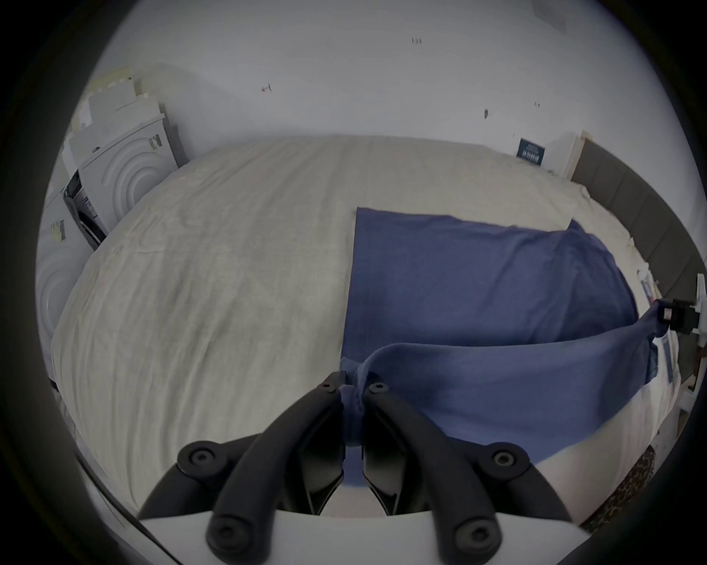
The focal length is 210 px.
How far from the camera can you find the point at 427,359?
0.152m

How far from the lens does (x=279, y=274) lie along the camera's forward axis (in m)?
0.234

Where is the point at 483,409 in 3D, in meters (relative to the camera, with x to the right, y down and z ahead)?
(0.114, 0.111, 0.139)

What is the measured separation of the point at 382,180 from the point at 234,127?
951mm

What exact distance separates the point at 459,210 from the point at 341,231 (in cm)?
20.9

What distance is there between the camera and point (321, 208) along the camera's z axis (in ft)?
1.031

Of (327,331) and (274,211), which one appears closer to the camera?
(327,331)

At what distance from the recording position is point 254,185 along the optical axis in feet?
1.295

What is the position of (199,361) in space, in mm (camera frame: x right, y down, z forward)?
(-160, 82, 167)

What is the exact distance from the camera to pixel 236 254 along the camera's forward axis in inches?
10.12

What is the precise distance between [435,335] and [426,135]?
3.053ft

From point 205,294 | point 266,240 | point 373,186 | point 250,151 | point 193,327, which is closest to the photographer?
point 193,327

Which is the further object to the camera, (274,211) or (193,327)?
(274,211)

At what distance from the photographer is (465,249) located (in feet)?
0.836

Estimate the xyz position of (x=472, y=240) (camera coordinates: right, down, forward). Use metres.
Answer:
(0.171, -0.062, 0.267)

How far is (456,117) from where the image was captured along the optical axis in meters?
0.648

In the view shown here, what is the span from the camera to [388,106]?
2.183 ft

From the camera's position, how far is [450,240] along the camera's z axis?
26.6cm

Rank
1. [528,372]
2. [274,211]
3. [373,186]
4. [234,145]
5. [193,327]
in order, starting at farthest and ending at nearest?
[234,145]
[373,186]
[274,211]
[193,327]
[528,372]

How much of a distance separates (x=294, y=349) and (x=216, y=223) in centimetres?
28.4

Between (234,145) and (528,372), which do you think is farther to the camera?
(234,145)

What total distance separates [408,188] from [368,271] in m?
0.226

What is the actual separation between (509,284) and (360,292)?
0.629 ft
